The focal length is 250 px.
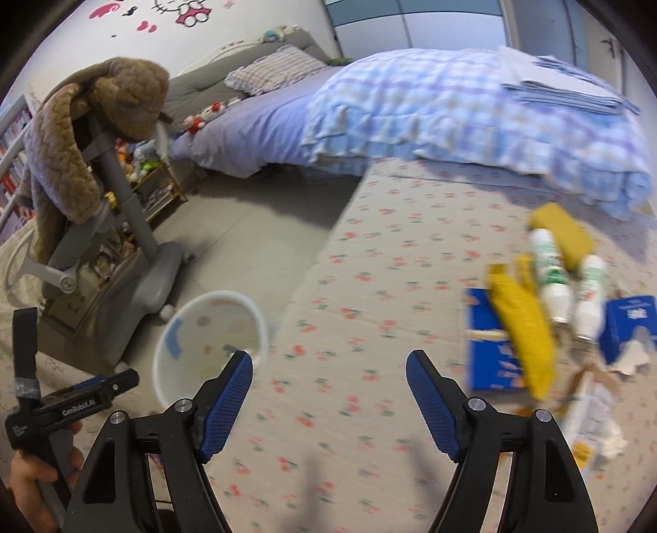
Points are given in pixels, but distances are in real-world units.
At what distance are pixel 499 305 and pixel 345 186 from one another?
34.55 inches

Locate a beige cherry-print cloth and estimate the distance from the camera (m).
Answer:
(369, 328), 0.236 m

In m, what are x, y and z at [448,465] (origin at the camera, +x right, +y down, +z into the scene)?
(0.091, 0.137, 0.145)

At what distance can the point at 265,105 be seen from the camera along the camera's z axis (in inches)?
27.51

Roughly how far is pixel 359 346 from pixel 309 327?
0.056m

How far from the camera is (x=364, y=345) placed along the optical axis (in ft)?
0.746

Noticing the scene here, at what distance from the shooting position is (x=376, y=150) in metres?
0.412

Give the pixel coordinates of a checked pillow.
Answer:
(275, 69)

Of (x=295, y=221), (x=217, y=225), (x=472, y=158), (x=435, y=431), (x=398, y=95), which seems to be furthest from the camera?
(x=217, y=225)

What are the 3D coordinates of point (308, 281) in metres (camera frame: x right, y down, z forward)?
(-0.025, -0.008, 0.288)

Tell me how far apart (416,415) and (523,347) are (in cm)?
10.2

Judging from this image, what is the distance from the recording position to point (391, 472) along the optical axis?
0.508ft

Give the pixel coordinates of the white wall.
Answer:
(122, 37)

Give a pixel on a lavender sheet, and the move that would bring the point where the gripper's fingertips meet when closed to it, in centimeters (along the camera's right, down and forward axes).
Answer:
[246, 135], offset (-30.3, -58.4, 62.2)

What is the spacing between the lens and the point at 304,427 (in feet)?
0.640

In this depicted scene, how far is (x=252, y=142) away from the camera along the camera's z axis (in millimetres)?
750

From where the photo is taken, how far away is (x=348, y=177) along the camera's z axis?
35.45 inches

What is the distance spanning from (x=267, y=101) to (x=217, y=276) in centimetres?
72.2

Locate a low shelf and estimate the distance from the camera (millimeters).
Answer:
(156, 184), 1276 millimeters

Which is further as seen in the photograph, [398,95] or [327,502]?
[398,95]

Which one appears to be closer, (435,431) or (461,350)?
(435,431)

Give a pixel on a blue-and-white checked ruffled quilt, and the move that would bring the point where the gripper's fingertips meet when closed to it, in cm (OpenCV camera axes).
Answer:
(451, 119), offset (17.7, -28.6, 15.1)

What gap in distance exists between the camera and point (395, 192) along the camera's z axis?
343mm
